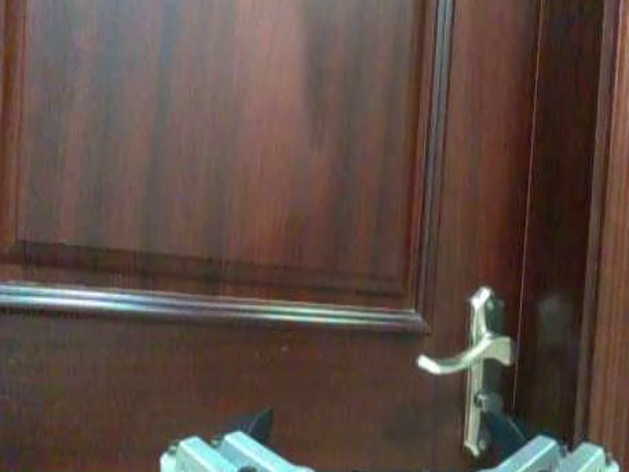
Input: What is the distance between the camera and the dark wooden door at x=216, y=143? Roughly is fine. Spell it out.
Output: Four hundred forty-eight millimetres.
Input: what depth is the point at x=498, y=347 at
Roughly is fine. Spell it out.
Output: Four hundred fifty-seven millimetres.
